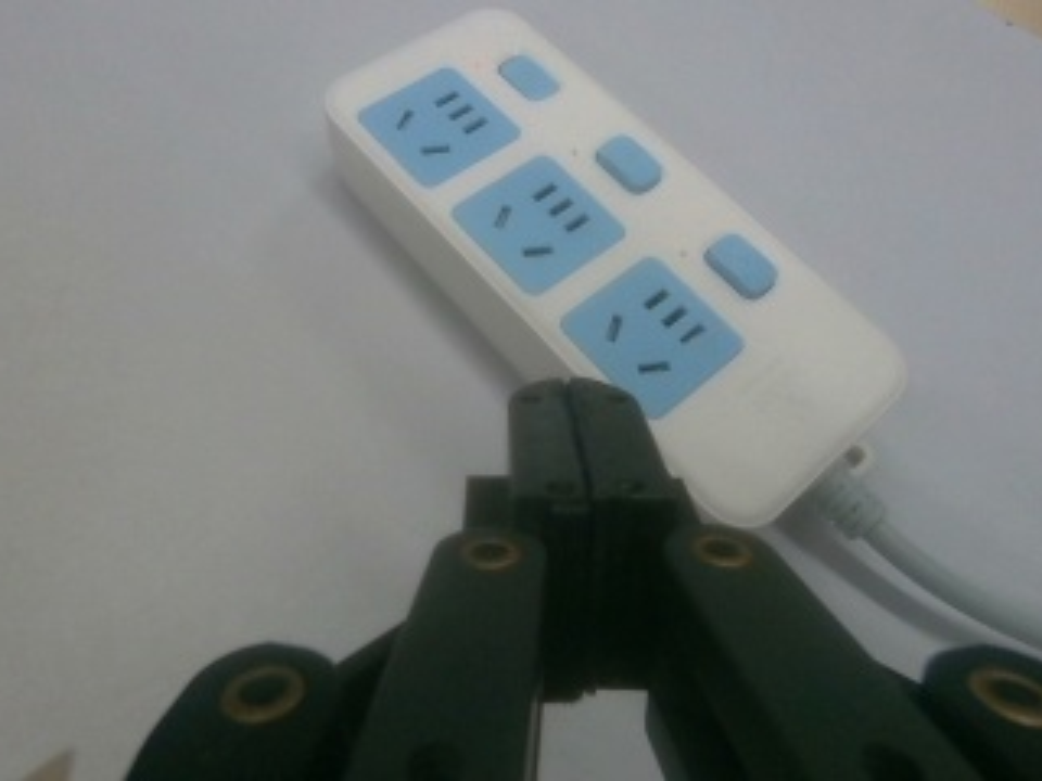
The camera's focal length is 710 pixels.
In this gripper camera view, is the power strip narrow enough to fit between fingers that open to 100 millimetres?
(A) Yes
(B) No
(A) Yes
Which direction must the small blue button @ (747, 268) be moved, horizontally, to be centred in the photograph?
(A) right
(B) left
(B) left
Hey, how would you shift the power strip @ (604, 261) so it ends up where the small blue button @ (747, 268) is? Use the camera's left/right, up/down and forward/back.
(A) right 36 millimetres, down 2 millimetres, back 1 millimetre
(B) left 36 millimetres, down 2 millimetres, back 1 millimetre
(A) right 36 millimetres, down 2 millimetres, back 1 millimetre
